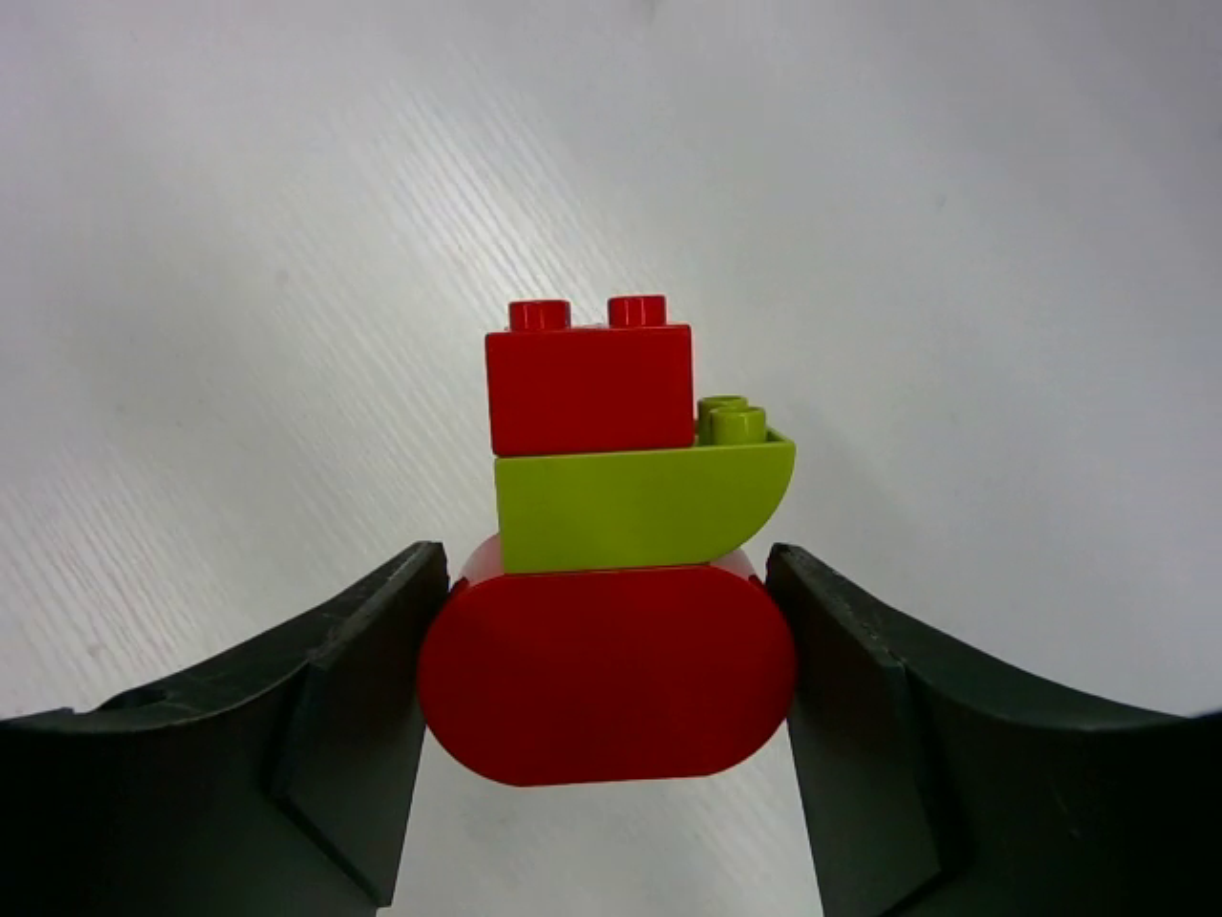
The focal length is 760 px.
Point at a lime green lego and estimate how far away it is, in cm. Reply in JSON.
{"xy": [659, 507], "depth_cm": 11.7}
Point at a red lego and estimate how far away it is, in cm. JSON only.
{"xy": [608, 386], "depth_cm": 11.5}
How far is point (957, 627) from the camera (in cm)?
25.8
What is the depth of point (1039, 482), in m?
0.269
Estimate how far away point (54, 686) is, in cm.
22.8
